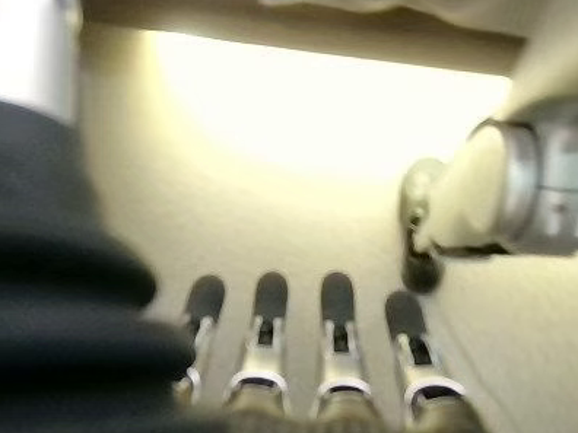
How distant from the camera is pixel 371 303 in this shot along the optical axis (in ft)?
1.825

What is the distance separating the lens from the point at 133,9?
0.529m

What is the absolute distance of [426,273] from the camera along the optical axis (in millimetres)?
529

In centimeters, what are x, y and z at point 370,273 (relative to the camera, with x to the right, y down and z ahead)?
(10.4, 7.3, 55.7)

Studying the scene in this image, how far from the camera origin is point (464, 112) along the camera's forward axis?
55.6 centimetres

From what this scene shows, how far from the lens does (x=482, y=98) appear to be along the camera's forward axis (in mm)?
552

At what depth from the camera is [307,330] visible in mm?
568

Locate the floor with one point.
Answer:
(285, 159)

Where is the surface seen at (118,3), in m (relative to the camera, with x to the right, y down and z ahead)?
(-0.204, -0.256, 0.526)

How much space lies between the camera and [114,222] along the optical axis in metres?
0.631

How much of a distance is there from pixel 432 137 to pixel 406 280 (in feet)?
0.608

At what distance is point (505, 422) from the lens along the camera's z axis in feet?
1.666
